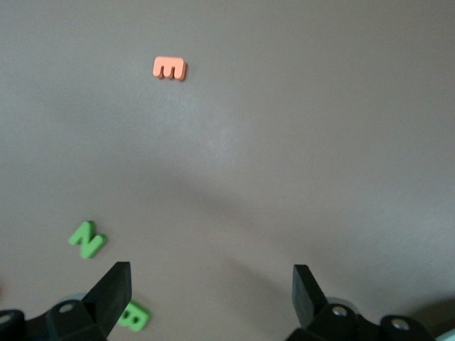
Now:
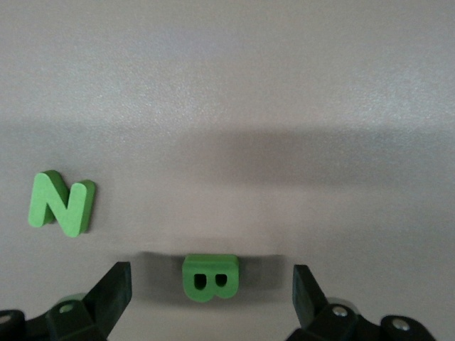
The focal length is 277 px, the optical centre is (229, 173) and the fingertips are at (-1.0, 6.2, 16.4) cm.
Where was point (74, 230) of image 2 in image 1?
[86, 256]
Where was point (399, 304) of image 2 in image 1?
out of view
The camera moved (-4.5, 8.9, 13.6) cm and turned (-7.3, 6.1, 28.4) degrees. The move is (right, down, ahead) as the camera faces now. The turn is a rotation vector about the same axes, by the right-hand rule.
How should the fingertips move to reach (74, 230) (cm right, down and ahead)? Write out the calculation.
In image 1: (86, 256)
Lens distortion: small
Corrected for the turn = (86, 256) rotated by (7.3, -6.1, -28.4) degrees = (105, 288)
Shift in y = 288 - 230 = 58 px
Pixels from centre = 288 - 173 = 115 px
Depth = (focal length · move down - pixels from centre · move ahead) / shift = (277 · 8.9 - 115 · 13.6) / 58 = (2465.3 - 1564) / 58 = 901.3 / 58 = 15.5 cm
Right of the camera = (x - centre x) · depth / focal length = (74 - 229) · 15.5 / 277 = -8.7 cm
Down from the camera = (y - centre y) · depth / focal length = (230 - 173) · 15.5 / 277 = 3.2 cm
From the fingertips = (right, down, depth) - fingertips = (-8.7, 3.2, 15.5) - (-1.0, 6.2, 16.4) = (-7.7, -3.0, -0.9) cm
Would the fingertips close on that exact spot? no
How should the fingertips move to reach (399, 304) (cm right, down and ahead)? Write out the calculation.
In image 1: out of view, so can't triangulate
Depth ≈ 16.0 cm
Right of the camera ≈ 10.0 cm
Down from the camera ≈ 7.7 cm
From the fingertips = (right, down, depth) - fingertips = (10.0, 7.7, 16.0) - (-1.0, 6.2, 16.4) = (11.0, 1.5, -0.4) cm
Would the fingertips close on that exact spot? no
